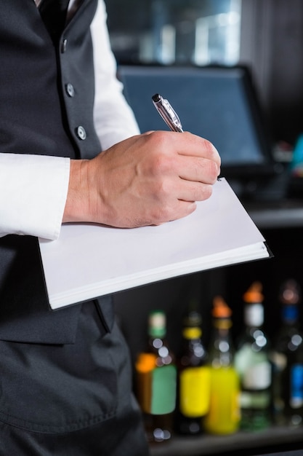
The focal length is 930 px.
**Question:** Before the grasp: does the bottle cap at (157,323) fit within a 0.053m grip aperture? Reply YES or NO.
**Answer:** YES.

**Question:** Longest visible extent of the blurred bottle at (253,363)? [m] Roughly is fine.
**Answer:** Approx. 0.3m.

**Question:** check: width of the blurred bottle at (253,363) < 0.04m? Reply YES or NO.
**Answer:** NO.

